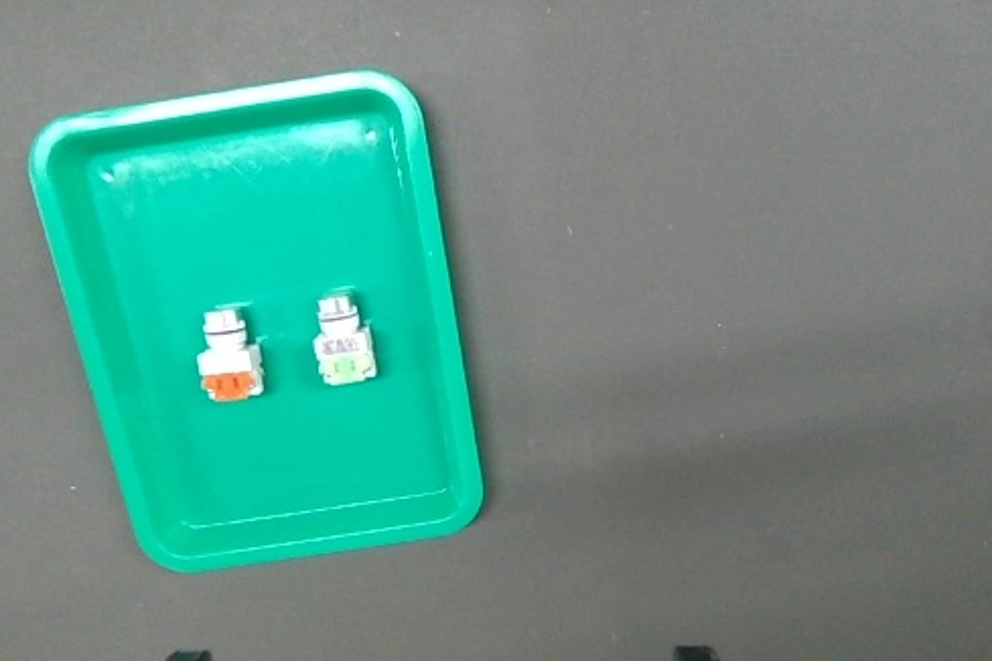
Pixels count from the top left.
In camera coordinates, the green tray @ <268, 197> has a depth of 552 millimeters.
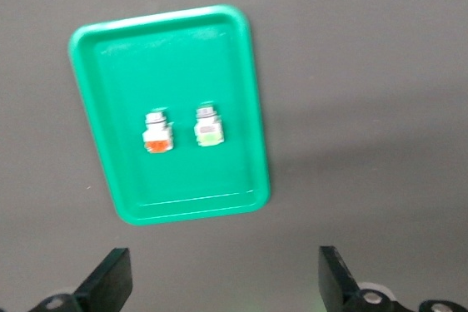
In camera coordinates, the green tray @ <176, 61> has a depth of 502 millimeters.
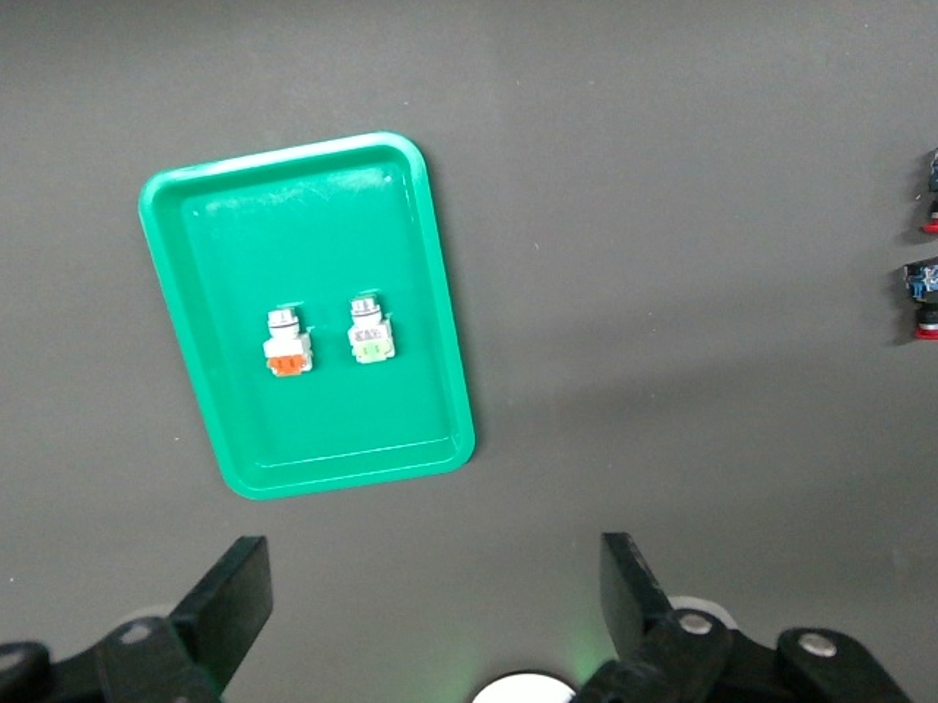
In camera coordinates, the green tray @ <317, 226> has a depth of 541 millimeters.
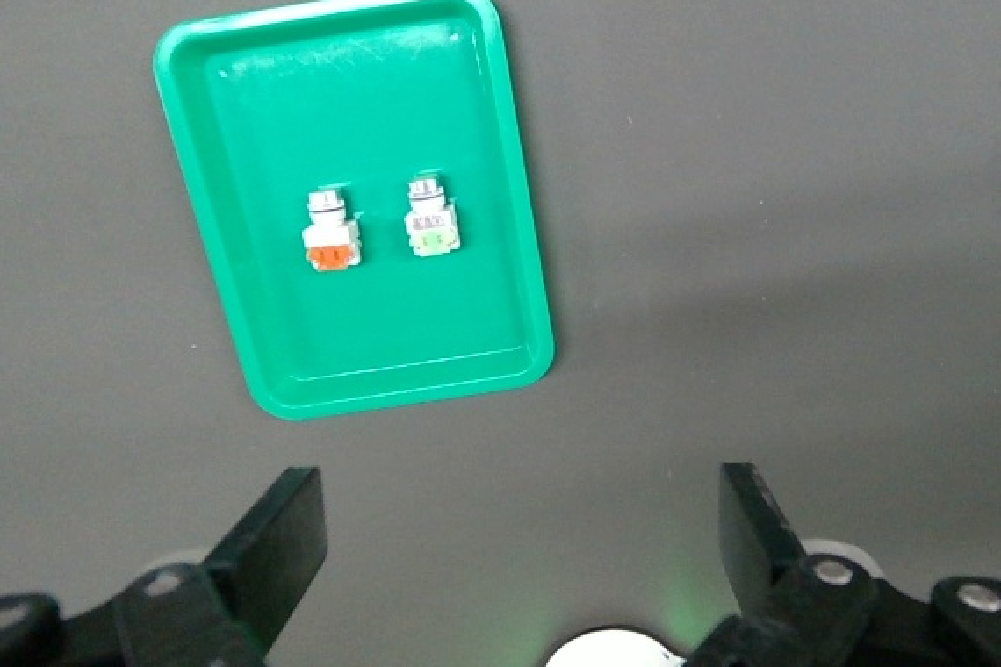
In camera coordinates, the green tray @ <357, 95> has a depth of 544 millimeters.
